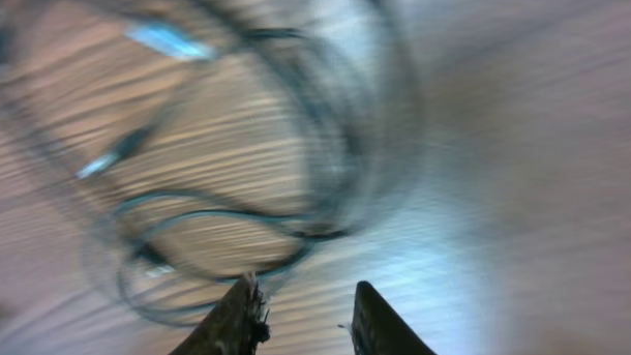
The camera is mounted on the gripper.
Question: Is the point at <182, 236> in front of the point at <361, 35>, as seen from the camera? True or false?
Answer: false

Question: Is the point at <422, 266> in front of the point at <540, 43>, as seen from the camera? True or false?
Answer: false

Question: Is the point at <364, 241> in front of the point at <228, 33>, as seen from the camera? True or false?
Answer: false

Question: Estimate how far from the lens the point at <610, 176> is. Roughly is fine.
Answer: 145 mm

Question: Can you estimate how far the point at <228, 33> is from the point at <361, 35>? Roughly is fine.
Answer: 66 mm

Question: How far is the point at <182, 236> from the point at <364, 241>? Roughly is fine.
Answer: 124 mm

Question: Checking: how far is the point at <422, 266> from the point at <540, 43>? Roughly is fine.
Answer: 120 mm

